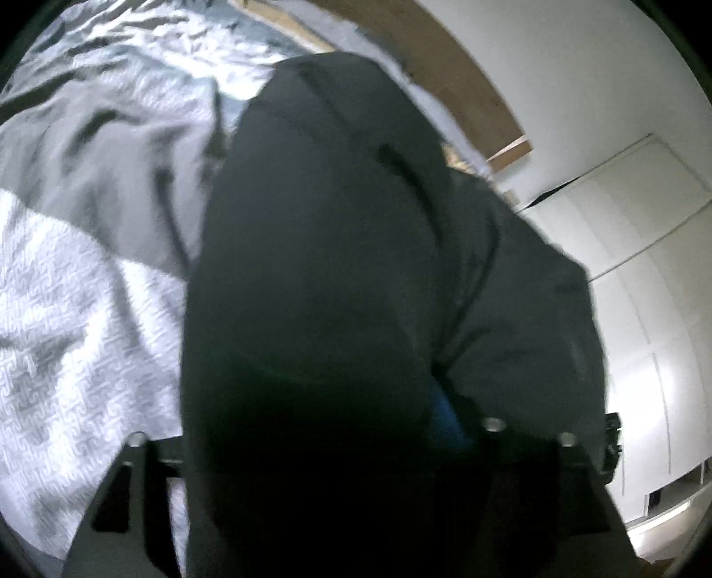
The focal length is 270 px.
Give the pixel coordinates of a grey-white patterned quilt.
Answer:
(58, 356)

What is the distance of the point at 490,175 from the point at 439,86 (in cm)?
56.4

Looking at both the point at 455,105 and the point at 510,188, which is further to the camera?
the point at 510,188

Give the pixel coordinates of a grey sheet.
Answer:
[111,178]

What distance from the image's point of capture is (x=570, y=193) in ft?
4.674

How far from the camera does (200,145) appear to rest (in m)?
0.157

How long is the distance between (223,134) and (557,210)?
2.103 metres

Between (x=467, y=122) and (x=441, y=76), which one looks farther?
(x=467, y=122)

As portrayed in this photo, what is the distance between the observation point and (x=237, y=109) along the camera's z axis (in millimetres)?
211

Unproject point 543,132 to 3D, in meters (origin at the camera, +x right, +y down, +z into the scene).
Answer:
(1.241, -1.093, 1.216)

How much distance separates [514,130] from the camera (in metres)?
1.228

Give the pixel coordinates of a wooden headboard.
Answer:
(450, 67)

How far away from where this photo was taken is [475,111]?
1.173 metres

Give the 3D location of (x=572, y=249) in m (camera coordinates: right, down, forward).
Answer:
(1.404, -0.322, 1.325)

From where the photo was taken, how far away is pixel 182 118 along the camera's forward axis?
0.149 meters

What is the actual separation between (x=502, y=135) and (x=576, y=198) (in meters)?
0.745

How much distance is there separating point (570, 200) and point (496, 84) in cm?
97.9

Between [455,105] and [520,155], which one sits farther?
[520,155]

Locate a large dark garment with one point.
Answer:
(338, 249)

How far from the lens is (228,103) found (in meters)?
0.204

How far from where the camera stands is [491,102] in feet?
3.646
